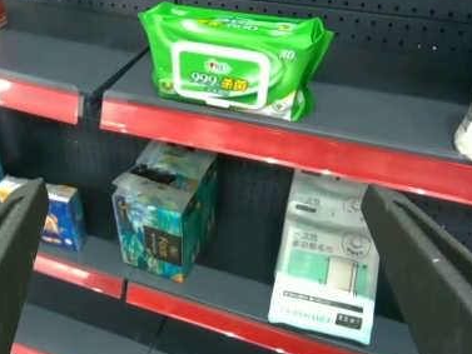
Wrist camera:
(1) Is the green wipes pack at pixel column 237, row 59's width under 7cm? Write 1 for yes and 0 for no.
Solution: 0
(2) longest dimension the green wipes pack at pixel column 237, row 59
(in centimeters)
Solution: About 18.7cm.
